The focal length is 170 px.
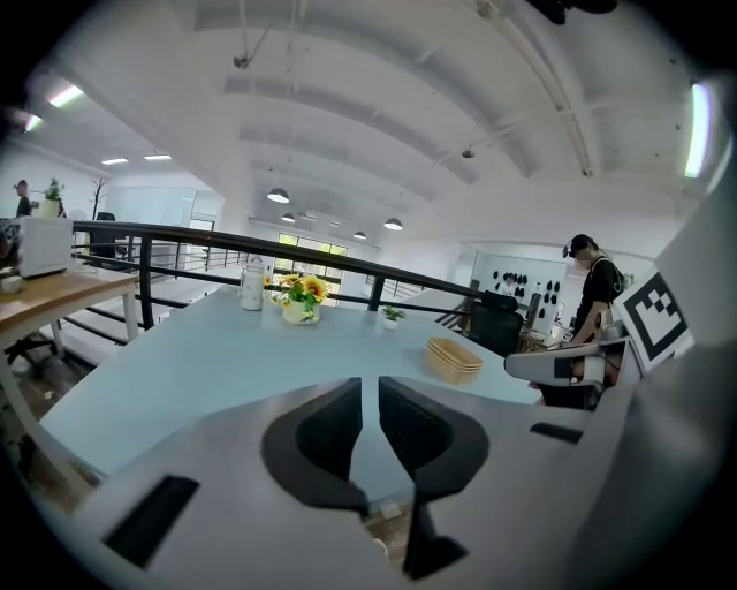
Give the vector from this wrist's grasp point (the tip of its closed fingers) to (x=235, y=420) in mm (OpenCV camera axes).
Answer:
(-62, -2, -59)

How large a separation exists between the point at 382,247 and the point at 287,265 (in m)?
3.737

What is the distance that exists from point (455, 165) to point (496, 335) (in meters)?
3.800

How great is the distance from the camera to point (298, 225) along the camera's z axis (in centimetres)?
611.4

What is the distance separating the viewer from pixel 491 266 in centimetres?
481.6

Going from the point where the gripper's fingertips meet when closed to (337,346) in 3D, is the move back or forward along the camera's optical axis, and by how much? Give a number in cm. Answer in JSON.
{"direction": "forward", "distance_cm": 37.0}

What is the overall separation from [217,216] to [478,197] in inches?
267.97

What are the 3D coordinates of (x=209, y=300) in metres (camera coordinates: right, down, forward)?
(-0.601, 0.024, 0.520)

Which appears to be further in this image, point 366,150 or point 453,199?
point 453,199

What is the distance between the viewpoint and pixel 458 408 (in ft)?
0.211

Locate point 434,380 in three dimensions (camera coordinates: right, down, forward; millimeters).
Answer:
(166, 219, 395)

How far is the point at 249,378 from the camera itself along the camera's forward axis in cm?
26.1

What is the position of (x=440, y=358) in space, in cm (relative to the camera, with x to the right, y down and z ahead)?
(19.8, 18.0, 44.4)

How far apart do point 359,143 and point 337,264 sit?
3773 millimetres

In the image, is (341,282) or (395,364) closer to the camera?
(395,364)

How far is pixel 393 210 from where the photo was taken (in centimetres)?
555.2

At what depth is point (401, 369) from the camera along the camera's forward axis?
1.396 ft

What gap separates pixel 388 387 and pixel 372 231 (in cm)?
710.3

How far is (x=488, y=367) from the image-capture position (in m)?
0.522

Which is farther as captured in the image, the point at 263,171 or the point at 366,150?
the point at 263,171

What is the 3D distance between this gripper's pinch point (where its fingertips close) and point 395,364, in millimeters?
370

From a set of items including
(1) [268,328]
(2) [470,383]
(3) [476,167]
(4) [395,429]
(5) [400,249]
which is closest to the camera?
(4) [395,429]

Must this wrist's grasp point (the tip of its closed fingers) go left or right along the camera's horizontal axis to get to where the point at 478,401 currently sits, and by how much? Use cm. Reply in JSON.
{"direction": "right", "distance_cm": 4.4}

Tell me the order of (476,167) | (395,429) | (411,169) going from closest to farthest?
(395,429) < (476,167) < (411,169)

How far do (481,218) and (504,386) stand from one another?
4200mm

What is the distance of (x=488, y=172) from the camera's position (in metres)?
2.925

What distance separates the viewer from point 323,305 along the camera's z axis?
0.844 meters
